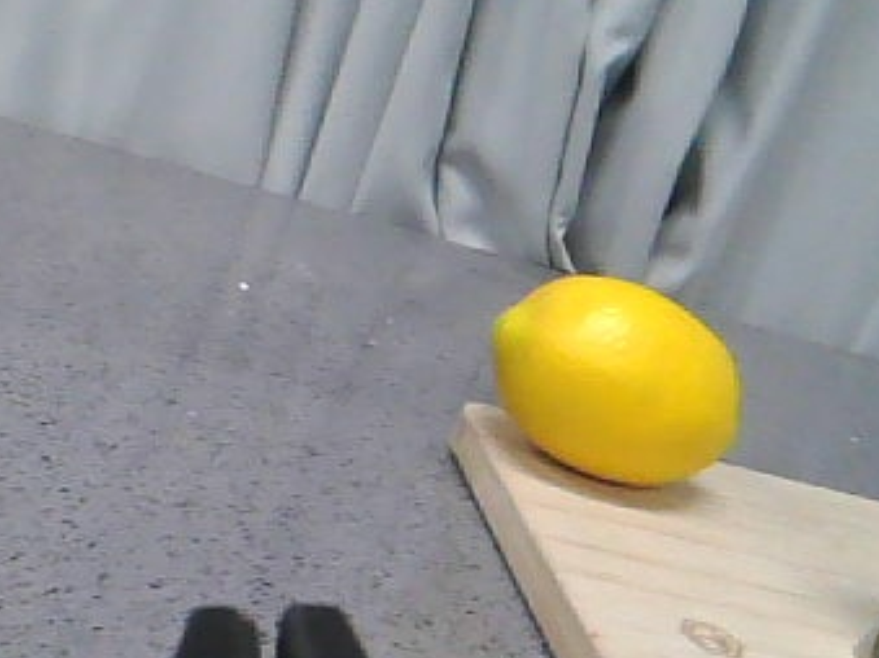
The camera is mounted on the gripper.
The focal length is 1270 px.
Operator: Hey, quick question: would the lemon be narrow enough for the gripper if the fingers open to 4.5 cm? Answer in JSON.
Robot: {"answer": false}
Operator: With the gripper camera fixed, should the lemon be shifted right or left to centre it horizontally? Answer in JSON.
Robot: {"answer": "left"}
